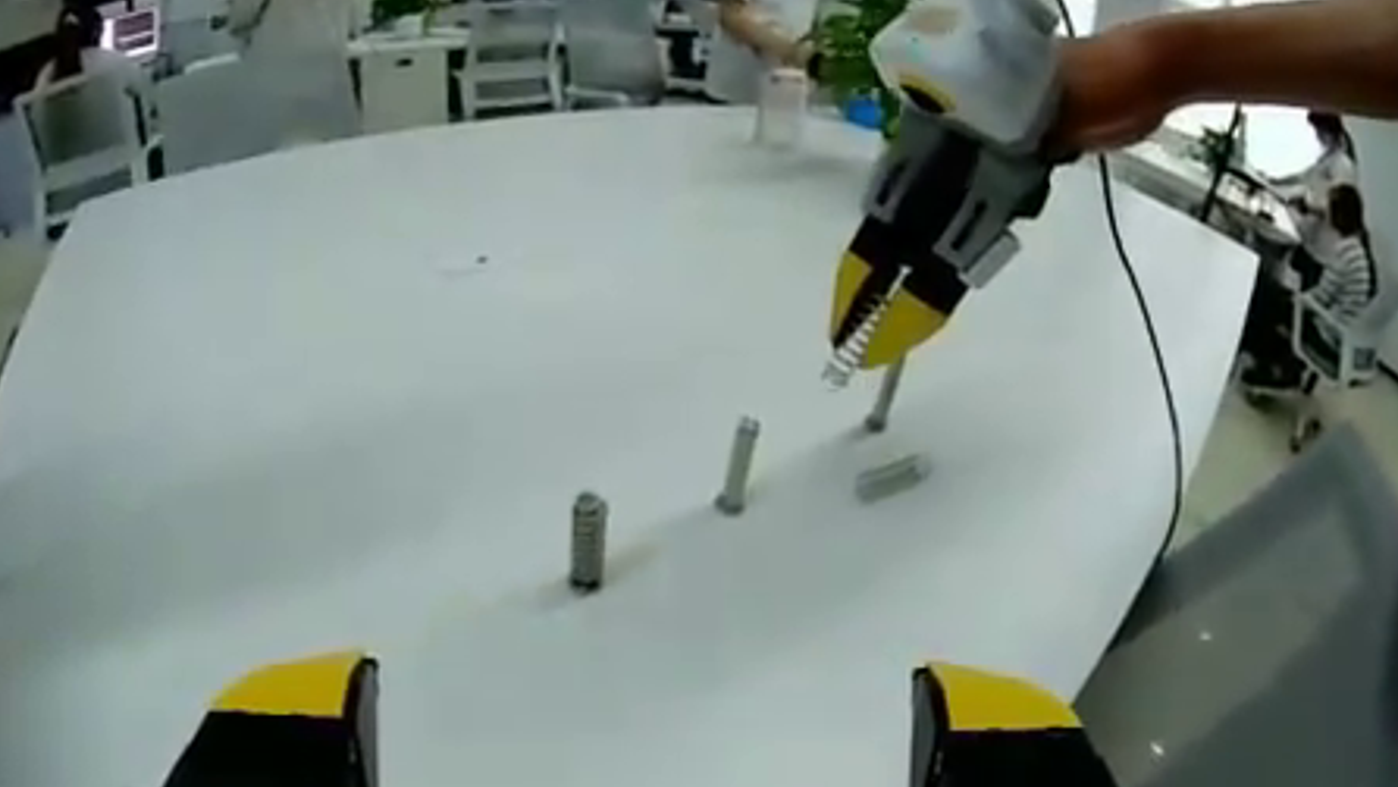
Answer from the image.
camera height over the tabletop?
26.0 cm
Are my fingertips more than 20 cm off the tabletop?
Nope
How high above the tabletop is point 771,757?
0.0 cm
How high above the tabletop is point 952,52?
25.6 cm
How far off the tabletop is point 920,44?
25.6 cm
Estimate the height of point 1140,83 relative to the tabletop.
27.0 cm
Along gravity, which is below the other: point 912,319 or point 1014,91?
Point 912,319
